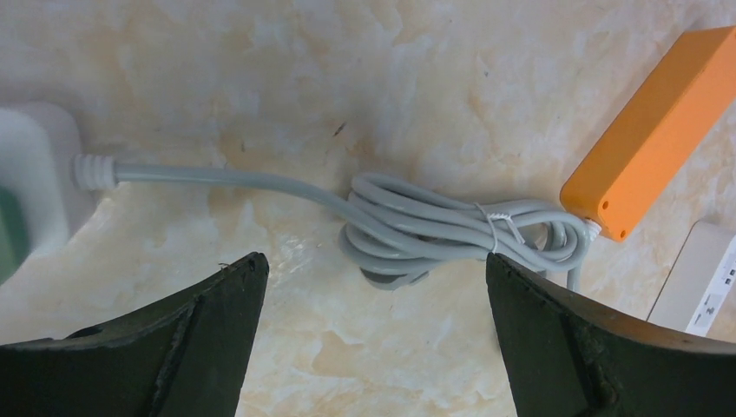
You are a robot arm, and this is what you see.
Input: If someone accidentally deleted half the image and the white power strip at (701, 278) survived, which half went, left or right?
Output: left
Input: Left or right: which direction should I push the orange power strip at (683, 97) to widen its gap from the photo's centre line?
Output: right
Input: If fog creeps into the image from the bottom edge, which of the white power strip at (701, 278) or the orange power strip at (683, 97) is swallowed first?
Output: the white power strip
